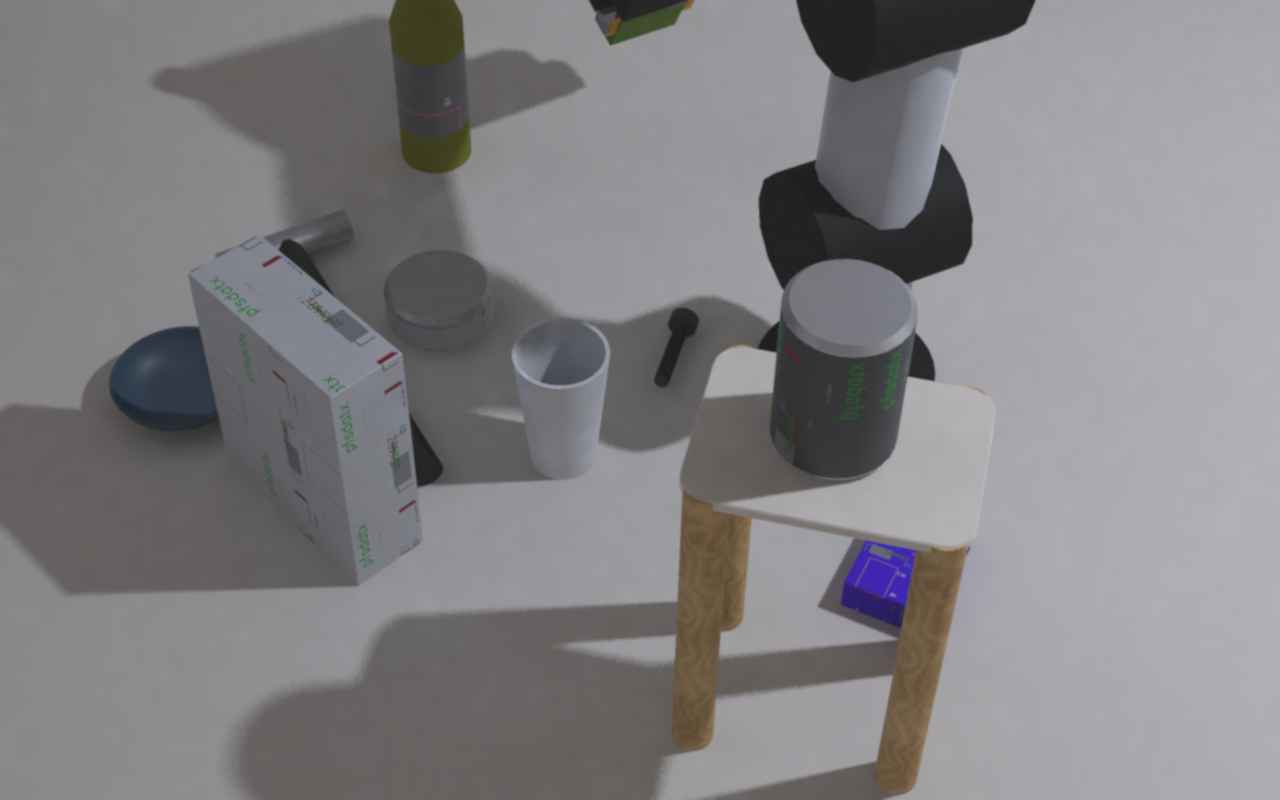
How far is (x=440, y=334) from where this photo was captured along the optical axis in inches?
60.24

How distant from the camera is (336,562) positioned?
4.601ft

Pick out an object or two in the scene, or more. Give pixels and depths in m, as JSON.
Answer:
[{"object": "box", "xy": [310, 406], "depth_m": 1.280}, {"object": "bowl", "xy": [165, 381], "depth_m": 1.517}]

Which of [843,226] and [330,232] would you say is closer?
[843,226]

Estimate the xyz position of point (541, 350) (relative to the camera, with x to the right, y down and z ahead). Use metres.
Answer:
(-0.071, -0.036, 1.431)

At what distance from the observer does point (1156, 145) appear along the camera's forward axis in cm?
172.5

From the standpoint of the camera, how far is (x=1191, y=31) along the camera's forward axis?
6.020 ft

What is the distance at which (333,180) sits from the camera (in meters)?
1.681

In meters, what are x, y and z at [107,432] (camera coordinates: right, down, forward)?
(-0.401, 0.024, 1.487)

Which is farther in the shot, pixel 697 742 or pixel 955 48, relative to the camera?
pixel 697 742

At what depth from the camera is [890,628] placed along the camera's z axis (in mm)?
1375

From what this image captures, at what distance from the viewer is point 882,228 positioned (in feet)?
4.385

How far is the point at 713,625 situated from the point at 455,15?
2.045 ft

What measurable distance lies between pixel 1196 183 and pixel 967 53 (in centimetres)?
24.9

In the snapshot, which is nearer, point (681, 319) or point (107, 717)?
point (107, 717)

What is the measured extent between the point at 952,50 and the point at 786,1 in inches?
25.77

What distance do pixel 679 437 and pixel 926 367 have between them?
19.4cm

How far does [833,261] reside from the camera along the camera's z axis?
1089 mm
